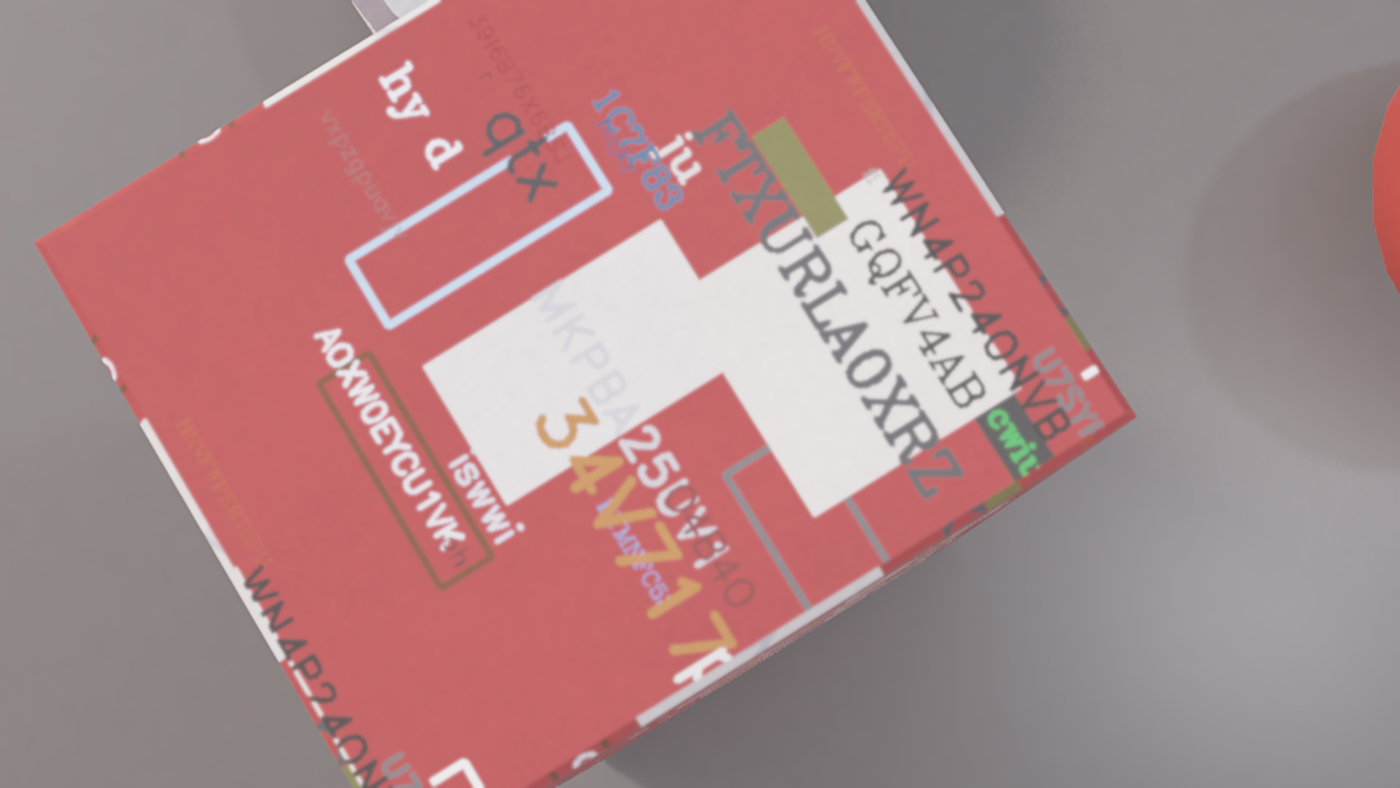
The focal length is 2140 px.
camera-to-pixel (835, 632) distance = 36.2 centimeters
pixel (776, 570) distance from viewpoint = 17.6 centimeters
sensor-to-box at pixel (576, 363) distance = 17.9 centimeters
